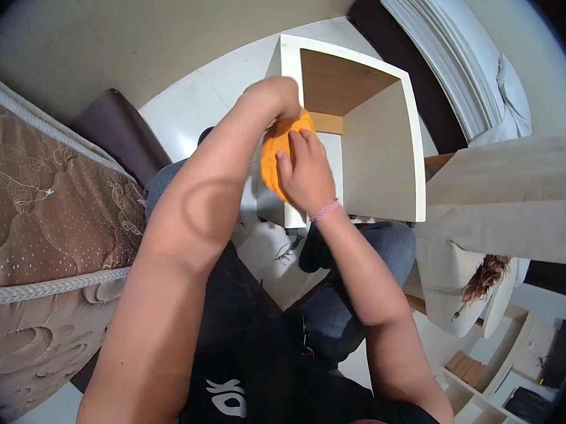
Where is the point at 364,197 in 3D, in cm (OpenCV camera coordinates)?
(29.1, -5.4, 74.1)

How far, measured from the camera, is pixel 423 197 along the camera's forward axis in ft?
1.66

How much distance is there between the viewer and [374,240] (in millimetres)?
414

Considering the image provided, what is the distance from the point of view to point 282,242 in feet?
2.70

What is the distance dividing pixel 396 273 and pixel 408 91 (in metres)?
0.50

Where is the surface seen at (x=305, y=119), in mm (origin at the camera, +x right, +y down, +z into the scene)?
(46, -186, 413)

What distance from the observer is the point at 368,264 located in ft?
1.06

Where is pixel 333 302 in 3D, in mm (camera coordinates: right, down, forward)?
(107, 188, 419)

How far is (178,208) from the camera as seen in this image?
0.665ft

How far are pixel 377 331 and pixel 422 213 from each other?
370 mm

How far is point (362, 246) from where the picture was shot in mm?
336

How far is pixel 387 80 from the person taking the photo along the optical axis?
51.4 centimetres

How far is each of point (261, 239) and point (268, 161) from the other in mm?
461

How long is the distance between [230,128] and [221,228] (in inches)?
4.45

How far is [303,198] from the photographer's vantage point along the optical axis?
1.136 ft

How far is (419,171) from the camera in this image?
49.3 cm
